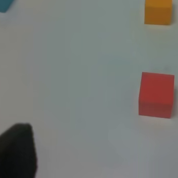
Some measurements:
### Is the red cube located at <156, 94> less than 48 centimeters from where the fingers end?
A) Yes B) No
A

